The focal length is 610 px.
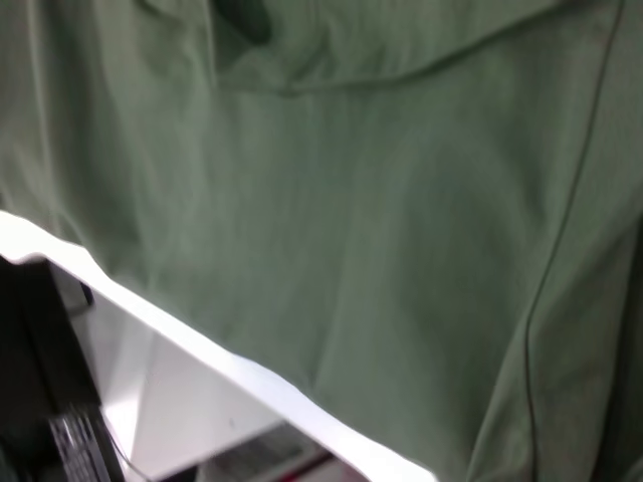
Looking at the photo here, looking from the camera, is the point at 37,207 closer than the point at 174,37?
No

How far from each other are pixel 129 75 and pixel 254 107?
0.094 meters

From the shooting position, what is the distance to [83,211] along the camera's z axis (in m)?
0.369

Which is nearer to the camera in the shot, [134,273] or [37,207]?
[134,273]

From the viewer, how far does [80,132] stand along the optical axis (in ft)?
1.231

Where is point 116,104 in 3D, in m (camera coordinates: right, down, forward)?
(-0.121, -0.080, 0.352)

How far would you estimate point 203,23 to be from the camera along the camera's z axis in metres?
0.298

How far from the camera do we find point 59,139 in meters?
0.373

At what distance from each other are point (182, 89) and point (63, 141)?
0.107 metres

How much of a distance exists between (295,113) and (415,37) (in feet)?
0.214

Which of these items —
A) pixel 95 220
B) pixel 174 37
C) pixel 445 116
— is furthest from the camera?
pixel 95 220

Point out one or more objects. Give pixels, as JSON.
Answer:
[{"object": "shirt", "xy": [382, 201]}]

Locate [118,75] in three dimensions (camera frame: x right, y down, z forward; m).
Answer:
(-0.118, -0.095, 0.345)

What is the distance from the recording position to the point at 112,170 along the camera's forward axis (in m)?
0.365

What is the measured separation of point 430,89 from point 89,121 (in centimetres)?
23.5

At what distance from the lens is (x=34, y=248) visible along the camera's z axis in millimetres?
456

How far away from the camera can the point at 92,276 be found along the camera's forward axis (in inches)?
15.86

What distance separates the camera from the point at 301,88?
0.260 metres
